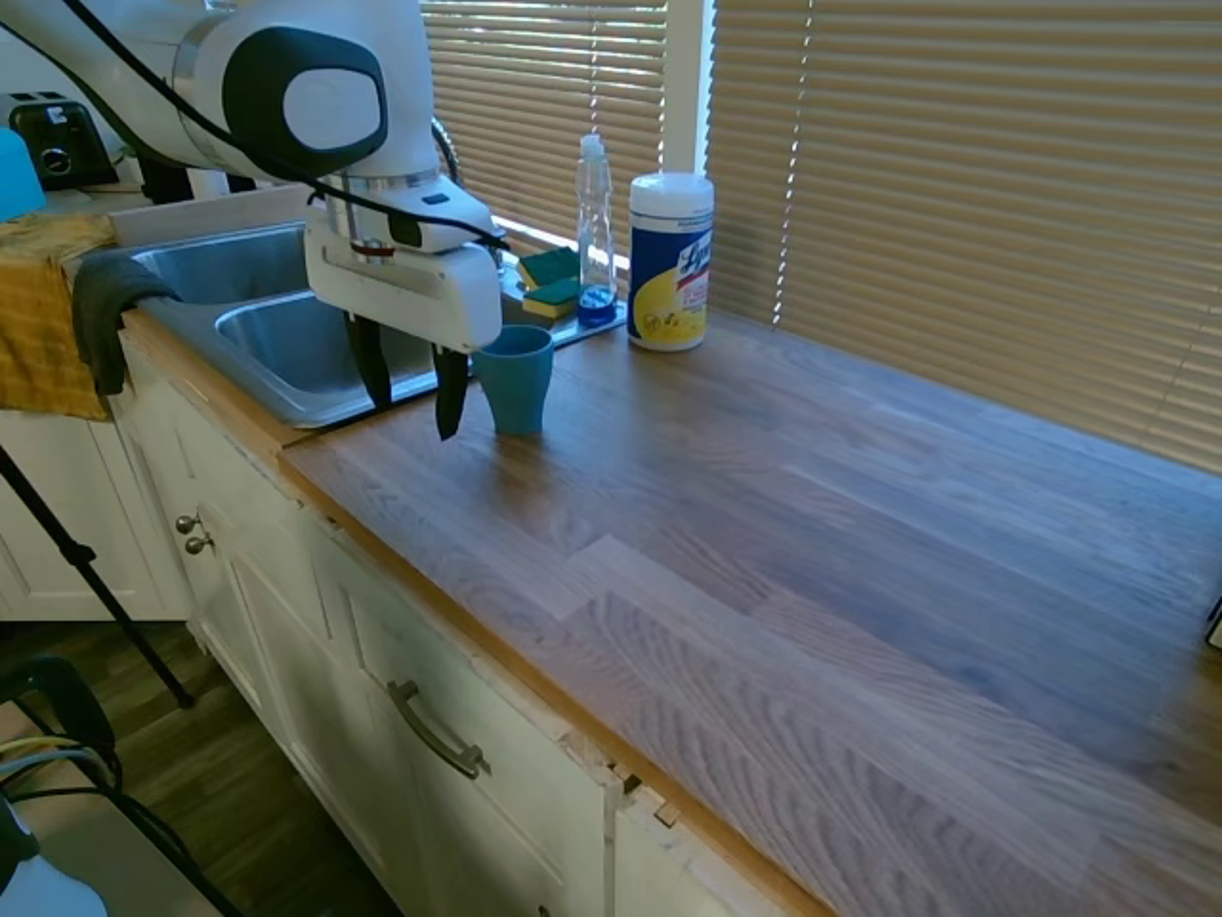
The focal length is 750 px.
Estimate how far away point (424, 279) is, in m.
0.568
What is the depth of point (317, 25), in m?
0.450
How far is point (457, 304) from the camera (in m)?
0.548
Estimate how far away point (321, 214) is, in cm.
62.0
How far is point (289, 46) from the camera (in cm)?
42.7
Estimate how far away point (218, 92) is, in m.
0.425
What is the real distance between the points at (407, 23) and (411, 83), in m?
0.035
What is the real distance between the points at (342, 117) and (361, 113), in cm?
1.4
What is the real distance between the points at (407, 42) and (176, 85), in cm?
14.5
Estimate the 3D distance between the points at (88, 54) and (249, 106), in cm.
11.9
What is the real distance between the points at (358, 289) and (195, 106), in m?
0.195
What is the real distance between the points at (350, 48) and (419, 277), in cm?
16.0
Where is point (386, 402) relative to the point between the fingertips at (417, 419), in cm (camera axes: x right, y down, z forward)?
-3.3, -1.7, 1.7
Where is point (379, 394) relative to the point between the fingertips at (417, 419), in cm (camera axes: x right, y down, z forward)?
-3.7, -2.3, 0.7
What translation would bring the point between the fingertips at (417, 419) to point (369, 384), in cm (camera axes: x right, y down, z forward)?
-4.3, -3.1, 0.1
